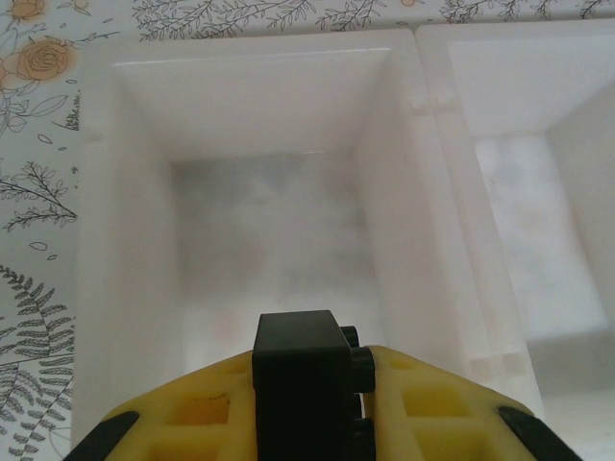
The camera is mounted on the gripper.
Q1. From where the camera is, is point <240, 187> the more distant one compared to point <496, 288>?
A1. yes

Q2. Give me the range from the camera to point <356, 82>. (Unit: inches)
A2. It's about 6 in away.

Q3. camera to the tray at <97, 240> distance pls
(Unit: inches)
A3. 4 in from the camera.

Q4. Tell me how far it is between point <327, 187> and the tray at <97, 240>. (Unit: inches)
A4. Somewhere around 5 in.

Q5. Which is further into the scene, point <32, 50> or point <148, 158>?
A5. point <32, 50>

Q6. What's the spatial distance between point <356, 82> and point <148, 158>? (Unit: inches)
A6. 4 in

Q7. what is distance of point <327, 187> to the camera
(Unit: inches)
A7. About 8 in from the camera.

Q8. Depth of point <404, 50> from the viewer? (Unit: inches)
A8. It's roughly 5 in from the lens.

